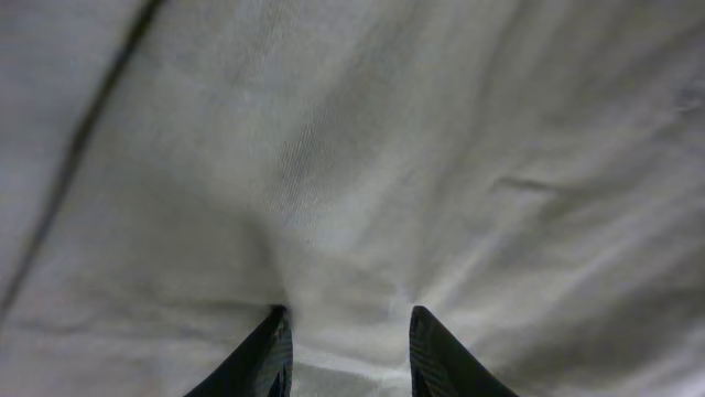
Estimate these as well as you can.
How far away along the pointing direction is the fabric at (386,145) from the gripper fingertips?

About 0.027 m

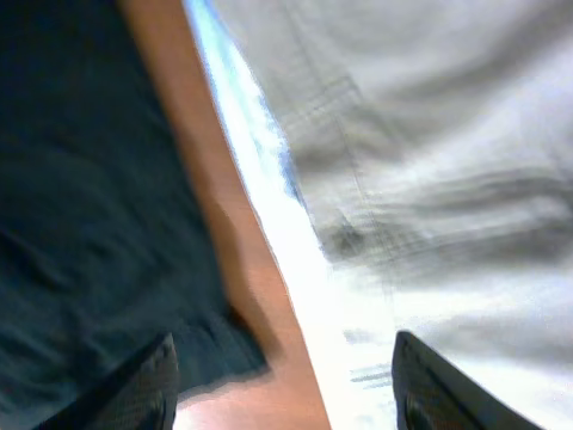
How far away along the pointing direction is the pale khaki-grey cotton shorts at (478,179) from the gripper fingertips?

About 0.156 m

